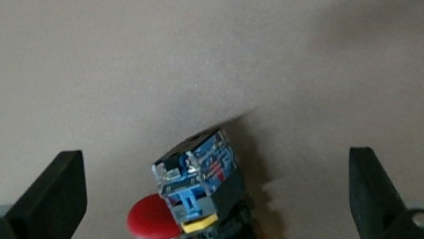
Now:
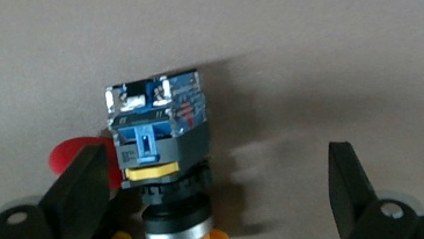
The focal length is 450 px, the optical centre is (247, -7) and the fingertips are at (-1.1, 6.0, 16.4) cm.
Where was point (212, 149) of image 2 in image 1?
[248, 187]
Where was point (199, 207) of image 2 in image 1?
[245, 238]
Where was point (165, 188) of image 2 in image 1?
[213, 232]
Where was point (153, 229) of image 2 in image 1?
out of view
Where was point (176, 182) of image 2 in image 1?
[220, 226]
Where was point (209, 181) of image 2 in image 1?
[247, 217]
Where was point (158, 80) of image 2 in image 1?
[185, 154]
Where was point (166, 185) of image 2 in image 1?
[212, 230]
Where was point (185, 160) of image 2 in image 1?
[222, 209]
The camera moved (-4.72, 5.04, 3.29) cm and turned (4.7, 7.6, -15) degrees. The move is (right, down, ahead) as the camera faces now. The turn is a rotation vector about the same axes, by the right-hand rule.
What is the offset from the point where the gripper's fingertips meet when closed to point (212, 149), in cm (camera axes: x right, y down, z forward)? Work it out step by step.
In image 1: (248, 187)
Lens distortion: small
Without the rotation = (248, 187) rotated by (-4.7, -7.6, 15) degrees = (129, 221)
Parallax in x = 129 - 212 = -83 px
Pixels from centre = 129 - 247 = -118 px
Depth = (focal length · move right - pixels from centre · move ahead) / parallax = (450 · (-4.72) - (-118) · 3.29) / (-83) = (-2124 - (-388.22)) / (-83) = -1735.78 / (-83) = 20.9 cm
Right of the camera = (x - centre x) · depth / focal length = (212 - 247) · 20.9 / 450 = -1.6 cm
Down from the camera = (y - centre y) · depth / focal length = (149 - (-7)) · 20.9 / 450 = 7.2 cm
From the fingertips = (right, down, depth) - fingertips = (-1.6, 7.2, 20.9) - (-1.1, 6.0, 16.4) = (-0.5, 1.2, 4.5) cm
Would the fingertips close on that exact spot? no
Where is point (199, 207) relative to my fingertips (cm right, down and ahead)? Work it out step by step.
In image 1: (245, 238)
Lens distortion: small
Without the rotation = (245, 238) rotated by (-4.7, -7.6, 15) degrees = (111, 276)
Parallax in x = 111 - 199 = -88 px
Pixels from centre = 111 - 247 = -136 px
Depth = (focal length · move right - pixels from centre · move ahead) / parallax = (450 · (-4.72) - (-136) · 3.29) / (-88) = (-2124 - (-447.44)) / (-88) = -1676.56 / (-88) = 19.1 cm
Right of the camera = (x - centre x) · depth / focal length = (199 - 247) · 19.1 / 450 = -2.0 cm
Down from the camera = (y - centre y) · depth / focal length = (207 - (-7)) · 19.1 / 450 = 9.1 cm
From the fingertips = (right, down, depth) - fingertips = (-2.0, 9.1, 19.1) - (-1.1, 6.0, 16.4) = (-0.9, 3.1, 2.7) cm
Would the fingertips close on that exact spot? no
